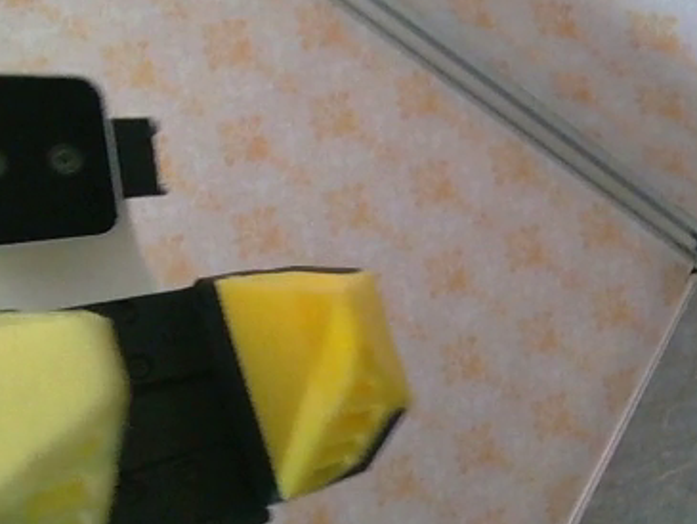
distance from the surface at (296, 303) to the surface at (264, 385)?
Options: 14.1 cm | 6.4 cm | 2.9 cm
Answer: 2.9 cm
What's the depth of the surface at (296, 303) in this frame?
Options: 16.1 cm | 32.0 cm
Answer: 16.1 cm
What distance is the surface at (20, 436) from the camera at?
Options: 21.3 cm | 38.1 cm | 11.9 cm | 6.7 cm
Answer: 11.9 cm
